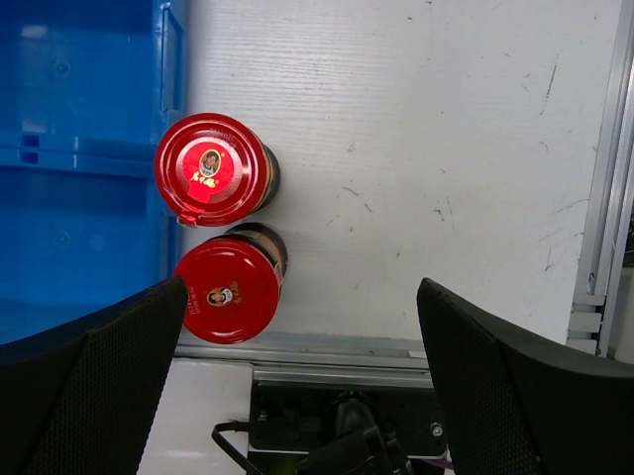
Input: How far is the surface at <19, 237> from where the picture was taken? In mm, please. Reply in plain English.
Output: The surface at <19, 237> sits 356 mm from the camera.
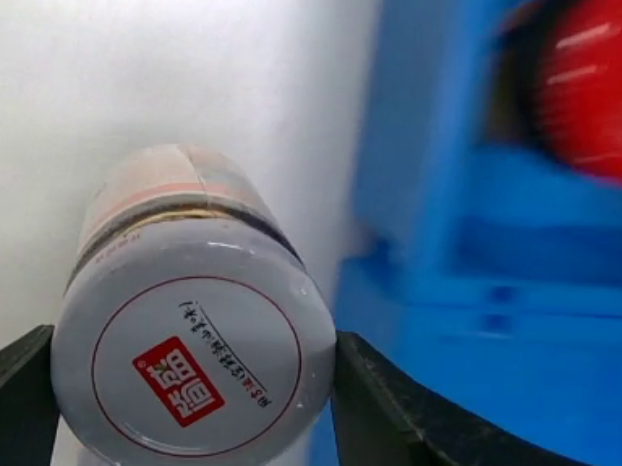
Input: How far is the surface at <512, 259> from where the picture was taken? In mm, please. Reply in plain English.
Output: The surface at <512, 259> sits 279 mm from the camera.
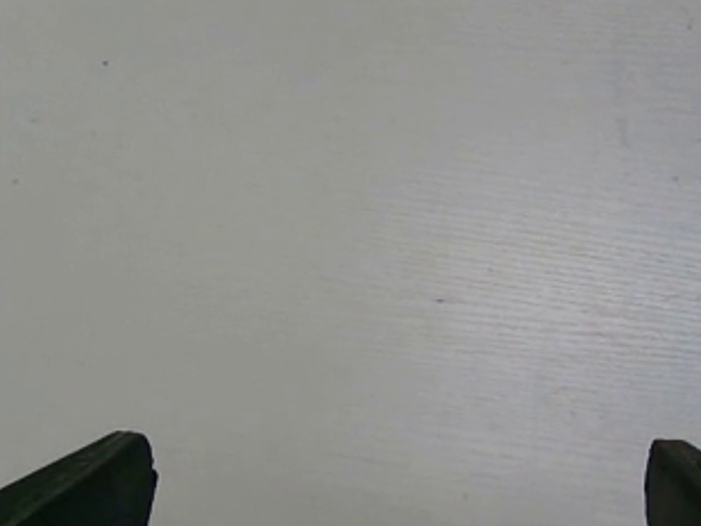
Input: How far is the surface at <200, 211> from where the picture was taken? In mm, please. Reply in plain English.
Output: The surface at <200, 211> sits 422 mm from the camera.
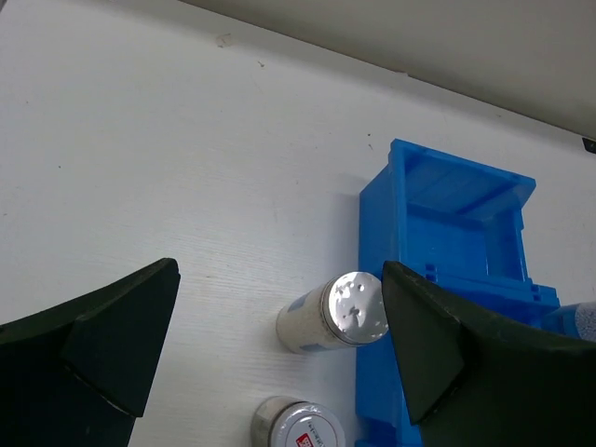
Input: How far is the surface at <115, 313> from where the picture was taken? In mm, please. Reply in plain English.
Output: The surface at <115, 313> sits 99 mm from the camera.
